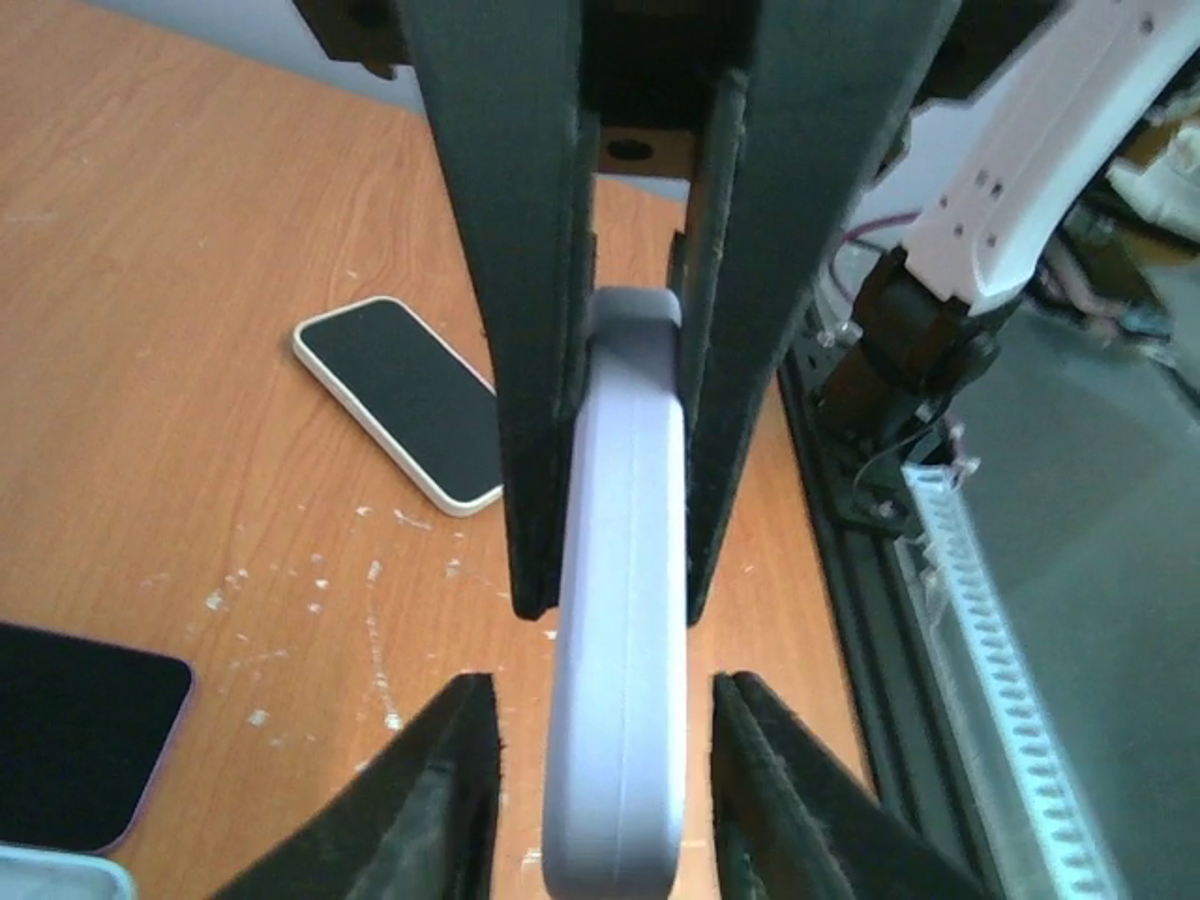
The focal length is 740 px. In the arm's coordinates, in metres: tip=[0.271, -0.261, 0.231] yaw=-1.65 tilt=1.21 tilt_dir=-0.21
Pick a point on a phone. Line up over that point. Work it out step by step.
Phone: at (381, 360)
Going straight down, the gripper lands at: (604, 720)
Gap right in the picture ≈ -0.064 m
Gap up in the picture ≈ 0.284 m
Picture right, in the arm's axes = (cos(yaw), sin(yaw)) = (cos(-1.65), sin(-1.65)) = (-0.079, -0.997)
Picture up, in the arm's axes = (-sin(yaw), cos(yaw)) = (0.997, -0.079)
Move = gap right · picture right + gap up · picture up = -0.064 · (-0.079, -0.997) + 0.284 · (0.997, -0.079) = (0.288, 0.041) m
Target = tip + move = (0.271, -0.261) + (0.288, 0.041) = (0.559, -0.220) m
Distance to move = √(0.288² + 0.041²) = 0.291 m
Already lined up (within 0.02 m)? 0.291 ≥ 0.02, so no
